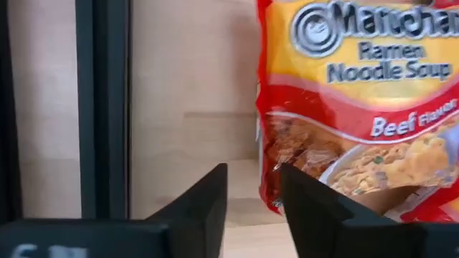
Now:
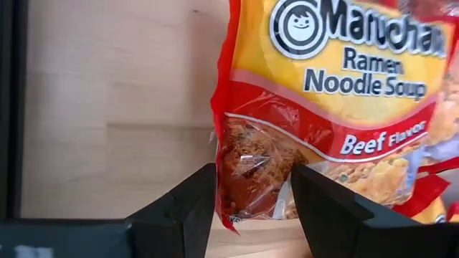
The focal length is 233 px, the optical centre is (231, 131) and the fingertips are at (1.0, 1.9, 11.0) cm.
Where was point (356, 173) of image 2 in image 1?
[391, 154]
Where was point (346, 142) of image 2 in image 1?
[375, 125]
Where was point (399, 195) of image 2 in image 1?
[441, 176]
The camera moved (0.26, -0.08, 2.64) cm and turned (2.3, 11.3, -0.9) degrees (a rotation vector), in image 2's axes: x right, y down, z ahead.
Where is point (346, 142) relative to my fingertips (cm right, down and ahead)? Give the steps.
In image 1: (375, 125)
Lens distortion: too large to triangulate
Estimated depth ~ 9.9 cm
Right of the camera = (x - centre x) * depth / focal length = (346 - 231) * 9.9 / 233 = 4.9 cm
Down from the camera = (y - centre y) * depth / focal length = (142 - 131) * 9.9 / 233 = 0.5 cm
Offset = (right, down, depth) - fingertips = (4.9, 0.5, 9.9) - (1.0, 1.9, 11.0) = (3.9, -1.4, -1.1) cm
Between the fingers? maybe
